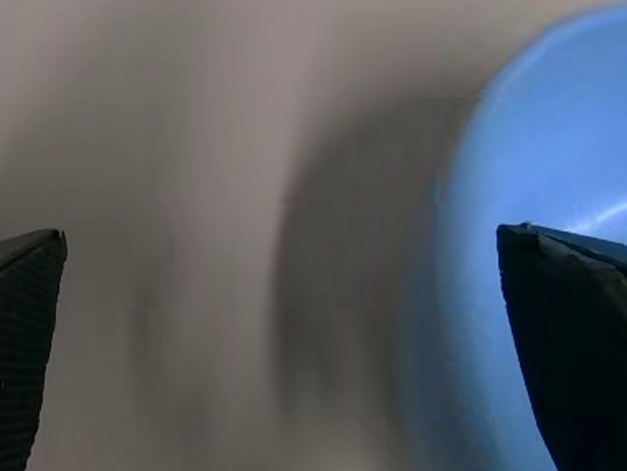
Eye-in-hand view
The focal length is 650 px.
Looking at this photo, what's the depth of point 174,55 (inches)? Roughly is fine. Estimated at 7 inches.
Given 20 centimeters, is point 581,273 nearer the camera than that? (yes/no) yes
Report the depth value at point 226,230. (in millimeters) The camera is 150 millimeters from point 226,230.
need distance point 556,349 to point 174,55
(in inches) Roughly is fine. 5 inches or so.
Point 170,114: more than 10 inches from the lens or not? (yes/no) no
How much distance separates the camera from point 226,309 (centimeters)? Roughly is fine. Point 226,309 sits about 14 centimeters away.
